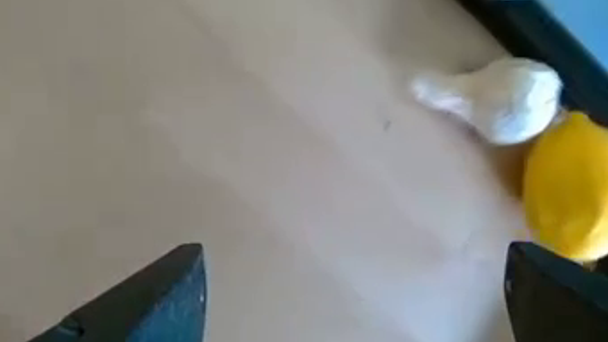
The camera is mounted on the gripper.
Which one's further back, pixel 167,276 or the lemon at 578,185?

lemon at 578,185

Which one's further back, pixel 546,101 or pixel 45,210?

pixel 546,101

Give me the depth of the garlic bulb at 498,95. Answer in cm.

26.9

